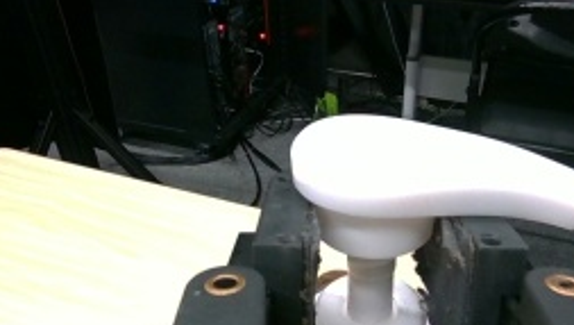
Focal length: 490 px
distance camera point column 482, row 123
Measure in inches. 45.9 in
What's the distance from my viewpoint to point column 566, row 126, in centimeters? 112.3 cm
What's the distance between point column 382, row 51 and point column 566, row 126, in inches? 41.7 in
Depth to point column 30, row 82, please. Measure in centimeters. 172.2 cm
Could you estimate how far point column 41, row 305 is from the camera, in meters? 0.462 m
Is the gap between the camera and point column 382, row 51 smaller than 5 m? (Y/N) Y
